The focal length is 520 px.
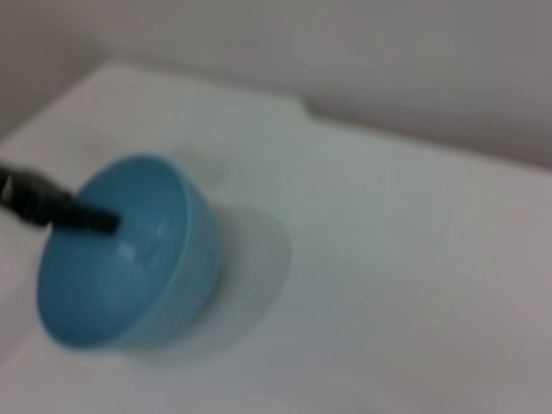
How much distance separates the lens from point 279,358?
334 mm

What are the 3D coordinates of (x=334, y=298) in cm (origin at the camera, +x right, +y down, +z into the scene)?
(3.5, 6.1, 34.9)

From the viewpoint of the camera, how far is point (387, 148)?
1.421 feet

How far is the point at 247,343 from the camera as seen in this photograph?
1.146 feet

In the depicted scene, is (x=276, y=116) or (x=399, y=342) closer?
(x=399, y=342)

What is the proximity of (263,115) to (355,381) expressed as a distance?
30.1cm

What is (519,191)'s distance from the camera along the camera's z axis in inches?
14.24

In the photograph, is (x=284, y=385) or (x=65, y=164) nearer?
(x=284, y=385)

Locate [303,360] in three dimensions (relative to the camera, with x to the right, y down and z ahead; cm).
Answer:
(1.3, 9.5, 32.7)

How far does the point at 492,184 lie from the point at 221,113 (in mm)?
294

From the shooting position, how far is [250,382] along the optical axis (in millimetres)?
330

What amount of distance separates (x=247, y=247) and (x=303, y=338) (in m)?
0.10

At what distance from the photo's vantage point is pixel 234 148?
1.654 feet

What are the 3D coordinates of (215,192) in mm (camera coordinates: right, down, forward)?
(-60, -14, 469)

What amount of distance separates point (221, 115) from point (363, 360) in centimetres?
32.6

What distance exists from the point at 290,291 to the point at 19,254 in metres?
0.29

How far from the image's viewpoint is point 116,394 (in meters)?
0.36

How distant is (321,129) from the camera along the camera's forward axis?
18.88 inches

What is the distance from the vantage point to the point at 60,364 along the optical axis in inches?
15.54

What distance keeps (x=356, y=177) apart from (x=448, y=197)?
76 mm
